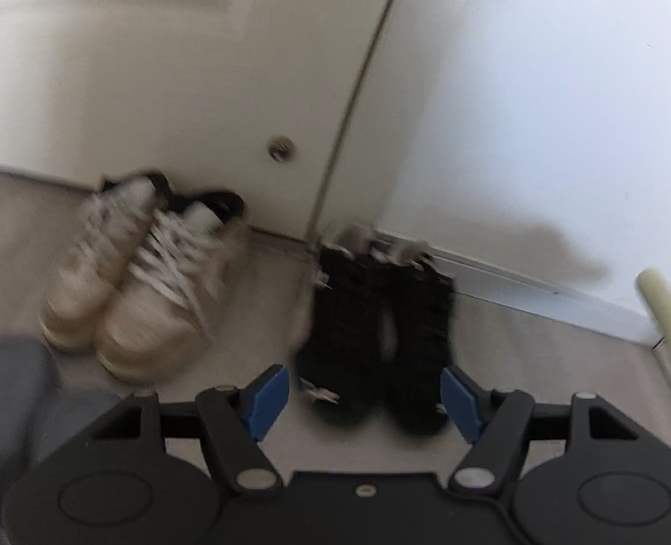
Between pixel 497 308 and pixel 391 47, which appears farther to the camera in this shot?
pixel 497 308

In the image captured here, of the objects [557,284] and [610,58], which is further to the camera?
[557,284]

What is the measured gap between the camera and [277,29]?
33.1 centimetres

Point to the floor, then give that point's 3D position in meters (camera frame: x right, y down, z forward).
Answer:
(535, 333), at (0.322, 0.099, 0.535)

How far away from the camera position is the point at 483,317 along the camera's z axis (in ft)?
1.715

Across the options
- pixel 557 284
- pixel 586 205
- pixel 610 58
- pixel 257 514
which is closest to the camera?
pixel 257 514

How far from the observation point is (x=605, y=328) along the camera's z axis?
571 millimetres

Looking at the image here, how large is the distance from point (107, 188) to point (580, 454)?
0.443 metres

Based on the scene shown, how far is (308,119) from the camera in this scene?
1.306 ft

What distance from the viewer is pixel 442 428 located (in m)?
0.345

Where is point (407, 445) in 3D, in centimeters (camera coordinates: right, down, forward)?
(7.0, 17.3, 34.0)

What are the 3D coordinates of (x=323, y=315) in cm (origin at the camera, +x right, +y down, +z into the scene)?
(-1.2, 4.2, 36.0)

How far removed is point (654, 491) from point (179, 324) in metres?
0.347

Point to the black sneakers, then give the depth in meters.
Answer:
[380,328], 0.374 meters

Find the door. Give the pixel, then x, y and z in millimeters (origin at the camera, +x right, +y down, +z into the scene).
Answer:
(161, 84), at (-213, -225, 372)

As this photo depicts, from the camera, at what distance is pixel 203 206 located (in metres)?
0.396

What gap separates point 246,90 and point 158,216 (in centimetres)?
17.0

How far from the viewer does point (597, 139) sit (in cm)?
37.3

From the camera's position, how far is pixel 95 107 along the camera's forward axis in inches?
15.23

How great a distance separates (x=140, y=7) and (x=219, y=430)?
462 mm
